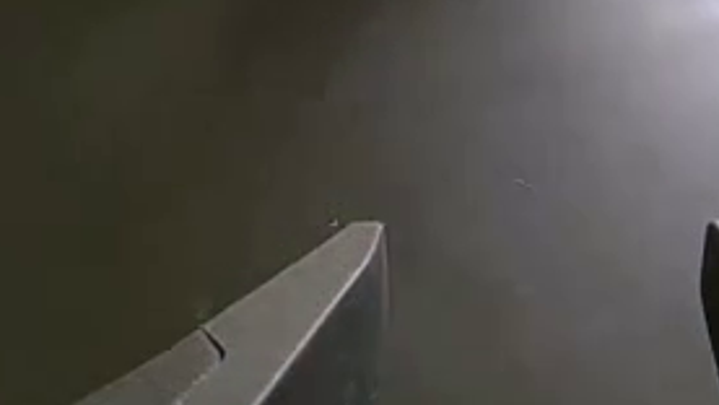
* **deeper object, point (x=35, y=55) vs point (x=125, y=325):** point (x=35, y=55)
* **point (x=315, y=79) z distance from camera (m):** 0.377
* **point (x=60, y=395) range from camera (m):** 0.289
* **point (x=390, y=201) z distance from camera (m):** 0.327
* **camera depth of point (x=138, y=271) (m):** 0.318
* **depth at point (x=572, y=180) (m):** 0.324
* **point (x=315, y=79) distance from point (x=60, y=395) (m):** 0.163
